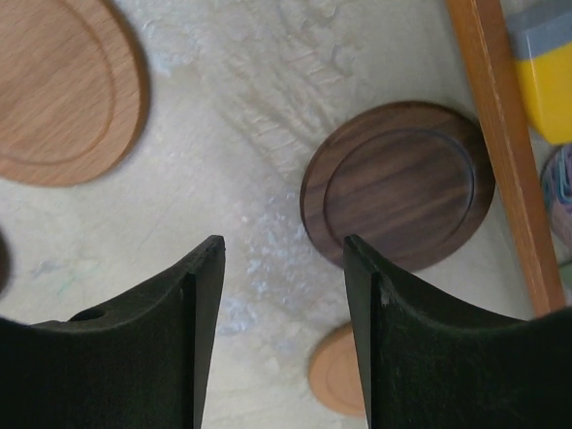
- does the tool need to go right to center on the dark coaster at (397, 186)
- yes
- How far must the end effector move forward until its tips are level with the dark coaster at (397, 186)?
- Something like 0.031 metres.
